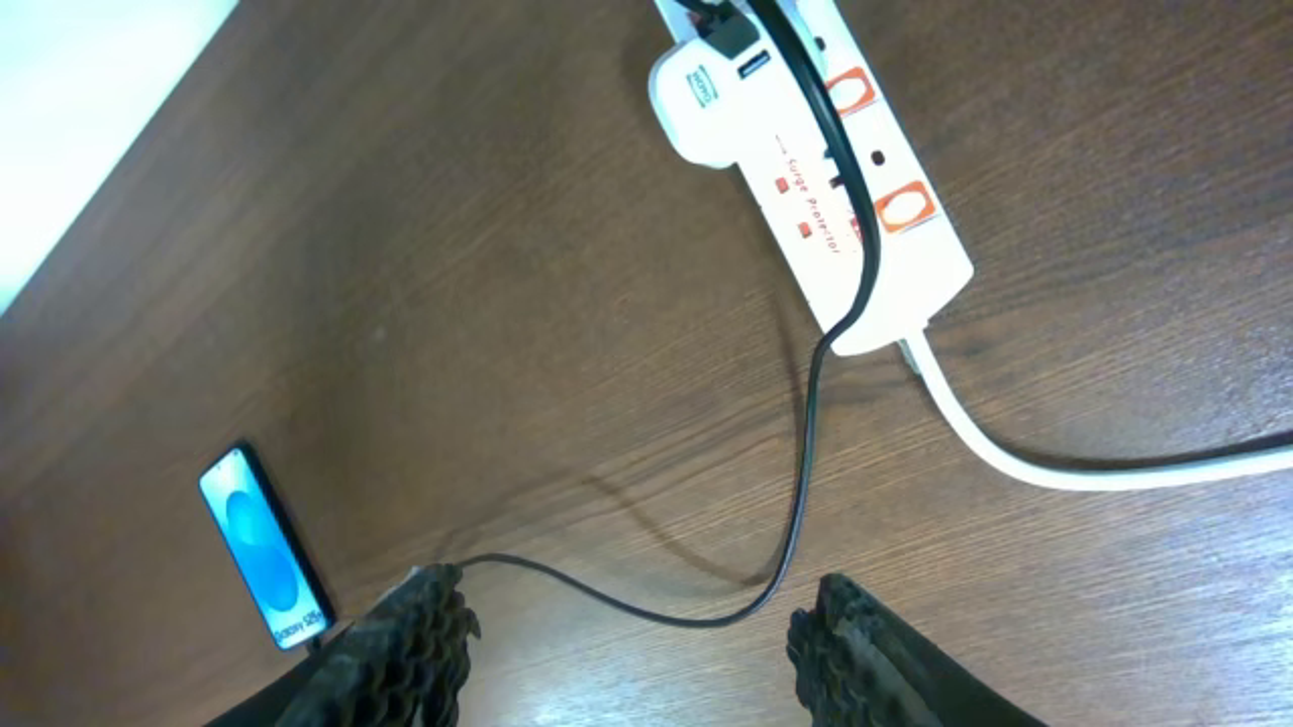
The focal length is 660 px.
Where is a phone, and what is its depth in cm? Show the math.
Position in the image: (279, 578)
Edge pixels: (220, 459), (309, 636)
Size in pixels = √((309 - 220)² + (636 - 459)²) = 198 px
Real size ≈ 15.5 cm
Distance from the camera = focal length · real size / size in pixels = 660 · 15.5 / 198 = 51.7 cm
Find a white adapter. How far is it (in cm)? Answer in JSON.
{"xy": [734, 114], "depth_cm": 26.2}
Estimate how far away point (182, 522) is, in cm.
56.5
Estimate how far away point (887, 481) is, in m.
0.315
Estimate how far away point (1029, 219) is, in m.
0.275
